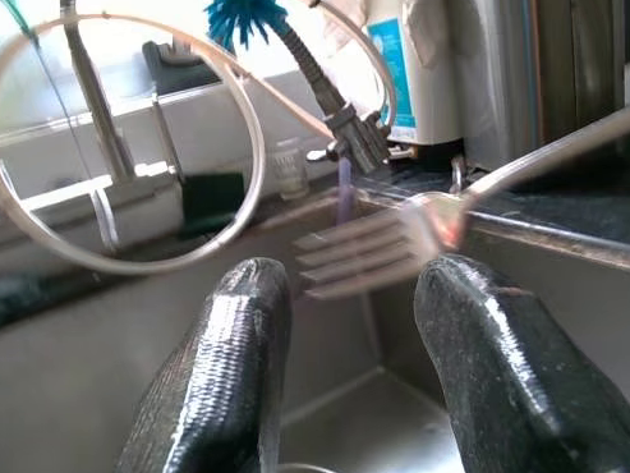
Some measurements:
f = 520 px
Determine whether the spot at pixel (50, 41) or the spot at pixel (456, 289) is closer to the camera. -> the spot at pixel (456, 289)
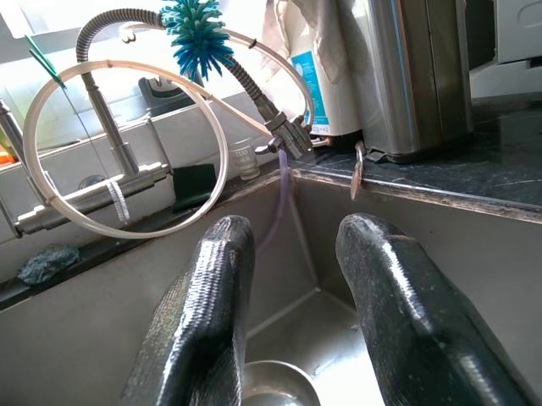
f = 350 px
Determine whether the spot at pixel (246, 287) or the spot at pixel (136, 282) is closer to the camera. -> the spot at pixel (246, 287)
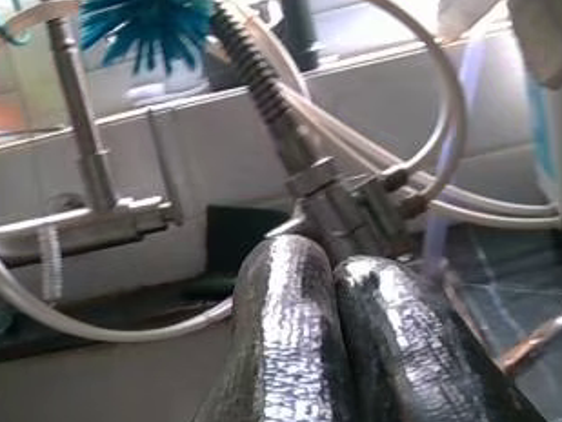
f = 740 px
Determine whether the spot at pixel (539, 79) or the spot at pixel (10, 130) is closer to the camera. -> the spot at pixel (539, 79)
